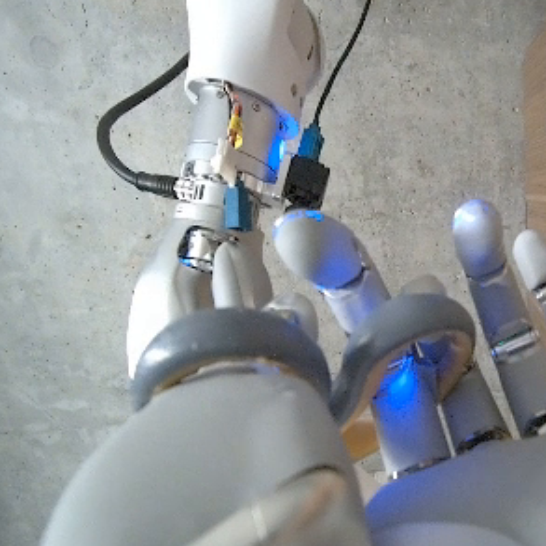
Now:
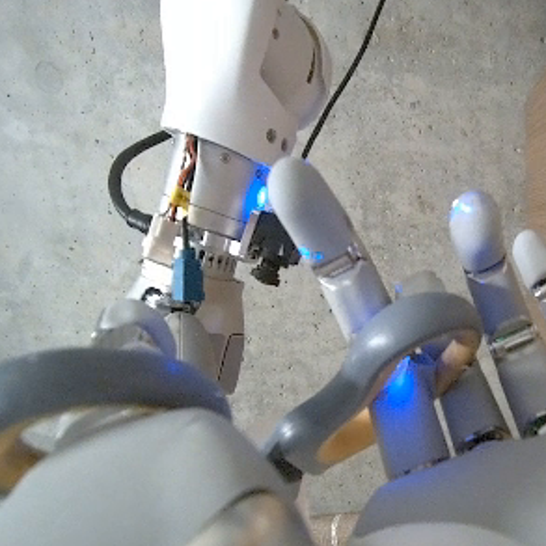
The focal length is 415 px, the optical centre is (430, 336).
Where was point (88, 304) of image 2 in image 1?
[100, 281]
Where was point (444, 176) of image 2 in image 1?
[443, 139]
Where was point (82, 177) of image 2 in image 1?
[85, 155]
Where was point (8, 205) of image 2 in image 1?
[13, 186]
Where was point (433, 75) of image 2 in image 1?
[429, 35]
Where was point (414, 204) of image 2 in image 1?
[414, 168]
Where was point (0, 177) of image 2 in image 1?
[4, 158]
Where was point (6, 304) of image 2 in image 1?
[19, 284]
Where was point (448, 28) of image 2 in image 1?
out of view
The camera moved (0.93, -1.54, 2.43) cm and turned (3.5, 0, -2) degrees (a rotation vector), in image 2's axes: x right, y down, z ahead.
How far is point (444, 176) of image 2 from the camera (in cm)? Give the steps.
Match in image 1: (443, 139)
Lens distortion: small, but non-square pixels can throw off triangulation
Estimated depth ≈ 73.1 cm
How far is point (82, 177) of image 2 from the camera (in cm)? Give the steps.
Match in image 1: (85, 155)
Lens distortion: small, but non-square pixels can throw off triangulation
Estimated depth ≈ 74.4 cm
